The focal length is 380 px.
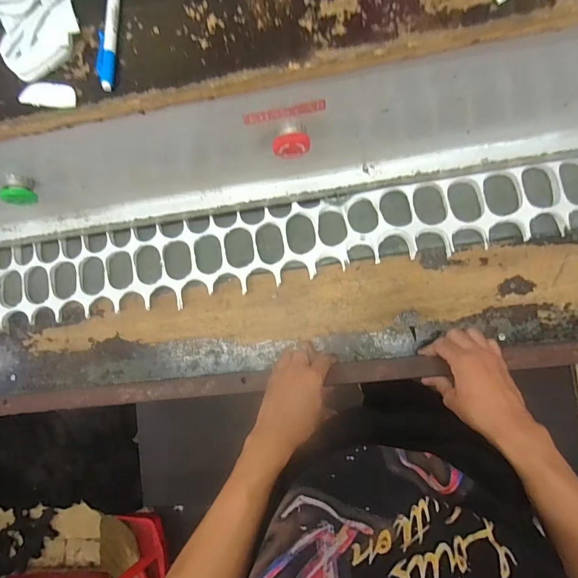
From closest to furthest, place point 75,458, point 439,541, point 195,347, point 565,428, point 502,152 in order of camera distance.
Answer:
point 439,541 → point 502,152 → point 195,347 → point 565,428 → point 75,458

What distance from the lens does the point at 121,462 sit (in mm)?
1568

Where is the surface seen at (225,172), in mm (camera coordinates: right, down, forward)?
(-91, -160, 538)

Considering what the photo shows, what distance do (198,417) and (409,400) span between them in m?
1.12

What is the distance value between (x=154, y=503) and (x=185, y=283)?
1375mm

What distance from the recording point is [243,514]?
394 mm

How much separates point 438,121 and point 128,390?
589 millimetres

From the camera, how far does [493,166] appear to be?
1.694 ft

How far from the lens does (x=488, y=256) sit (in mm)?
553

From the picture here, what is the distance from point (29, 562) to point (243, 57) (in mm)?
2251

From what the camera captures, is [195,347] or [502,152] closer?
[502,152]

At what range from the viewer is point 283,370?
48.5 centimetres

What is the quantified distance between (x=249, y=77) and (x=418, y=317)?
38.1 centimetres

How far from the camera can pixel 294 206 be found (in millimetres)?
561

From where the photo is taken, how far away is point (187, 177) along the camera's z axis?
553 mm

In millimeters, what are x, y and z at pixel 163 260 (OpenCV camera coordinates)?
(-194, -42, 579)

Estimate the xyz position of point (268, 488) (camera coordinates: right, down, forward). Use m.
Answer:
(-0.024, 0.220, 0.410)

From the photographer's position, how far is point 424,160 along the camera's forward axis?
0.50 metres

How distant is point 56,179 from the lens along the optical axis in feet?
1.84

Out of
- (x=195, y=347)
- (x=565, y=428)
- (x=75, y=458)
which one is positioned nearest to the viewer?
(x=195, y=347)

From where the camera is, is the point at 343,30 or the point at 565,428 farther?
the point at 565,428

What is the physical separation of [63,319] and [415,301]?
54.5 cm

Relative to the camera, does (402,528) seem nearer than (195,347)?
Yes
